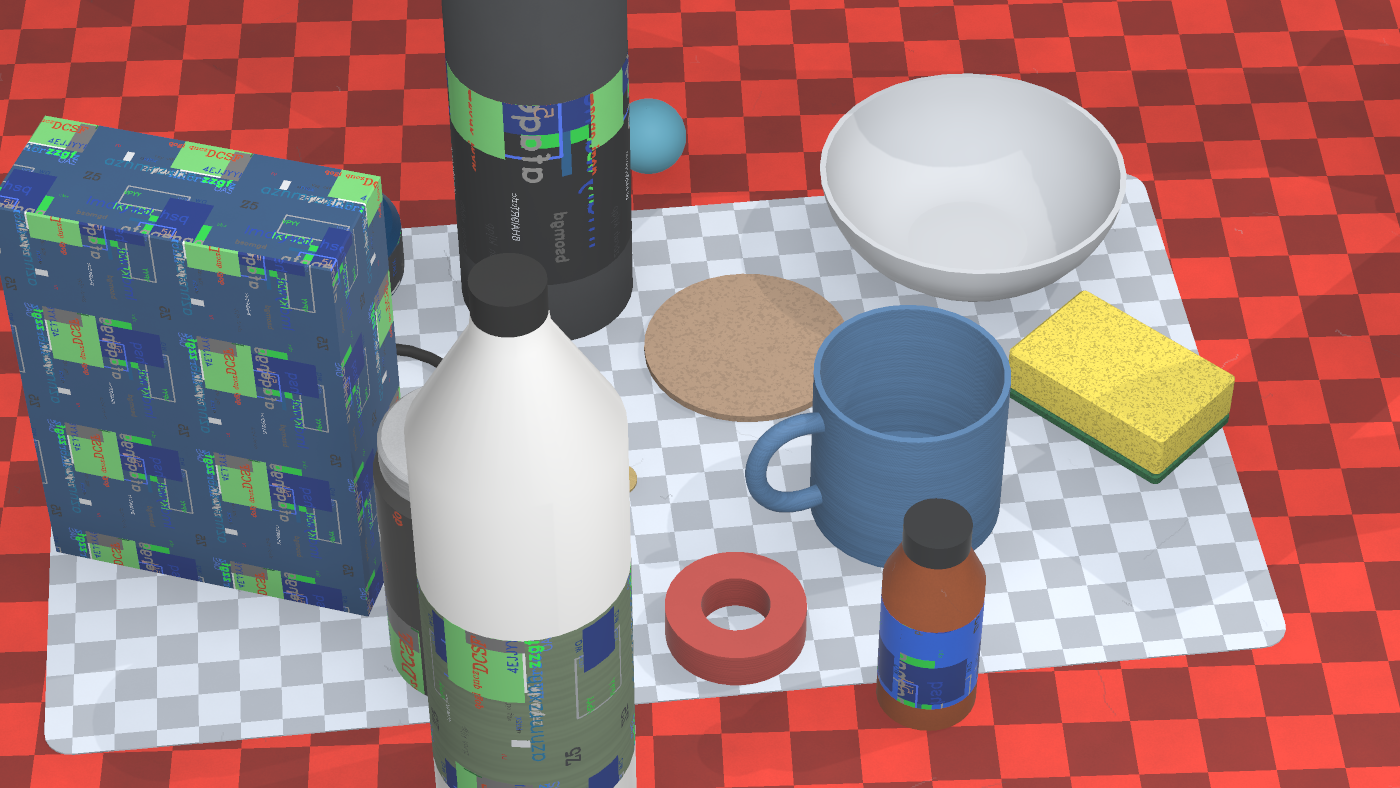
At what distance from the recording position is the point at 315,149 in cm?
178.0

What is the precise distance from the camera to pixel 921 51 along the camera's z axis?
1839 mm

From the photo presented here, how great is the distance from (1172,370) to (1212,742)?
0.208 m

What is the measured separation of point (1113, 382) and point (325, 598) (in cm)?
39.3

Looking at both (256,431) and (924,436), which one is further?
(924,436)

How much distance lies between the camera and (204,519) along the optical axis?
1.523m

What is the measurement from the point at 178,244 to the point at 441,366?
0.176 meters

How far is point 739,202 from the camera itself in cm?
174.8

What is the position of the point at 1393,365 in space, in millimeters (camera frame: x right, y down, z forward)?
(347, -14, 1660)

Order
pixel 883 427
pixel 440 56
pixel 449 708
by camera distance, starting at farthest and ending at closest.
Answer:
pixel 440 56 > pixel 883 427 > pixel 449 708

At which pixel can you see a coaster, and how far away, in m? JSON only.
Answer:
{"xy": [739, 346], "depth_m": 1.664}

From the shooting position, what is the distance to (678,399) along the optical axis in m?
1.639

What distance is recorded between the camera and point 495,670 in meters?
1.341

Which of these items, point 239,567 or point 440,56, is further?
point 440,56

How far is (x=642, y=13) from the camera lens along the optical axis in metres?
1.863

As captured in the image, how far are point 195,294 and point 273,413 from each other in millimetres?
71

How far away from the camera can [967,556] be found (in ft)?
4.700

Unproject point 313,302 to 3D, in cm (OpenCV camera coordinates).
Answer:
(-16.4, -3.9, 140.3)
